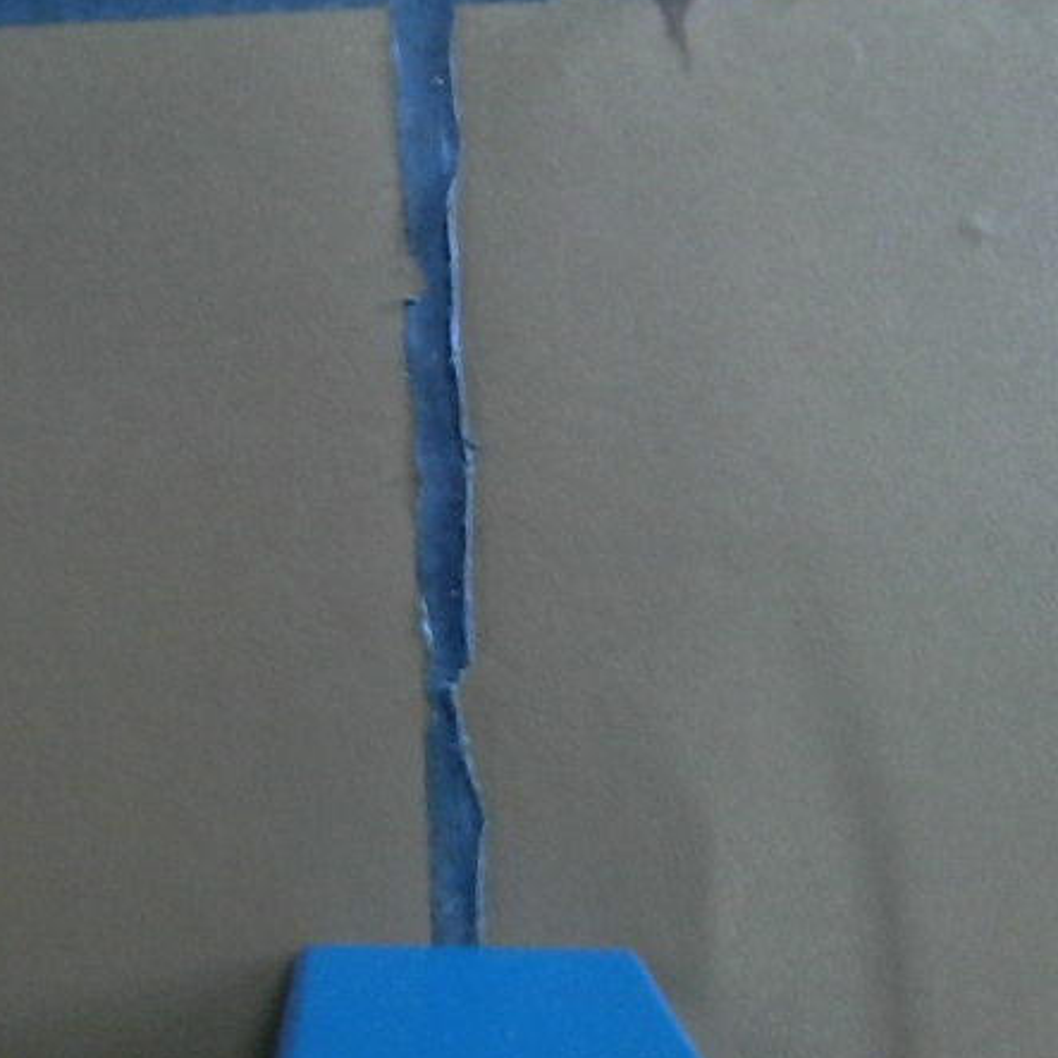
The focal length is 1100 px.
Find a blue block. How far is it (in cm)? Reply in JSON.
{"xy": [409, 1037], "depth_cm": 13.3}
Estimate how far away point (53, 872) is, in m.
0.165
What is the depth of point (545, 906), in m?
0.165
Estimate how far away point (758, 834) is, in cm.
16.5
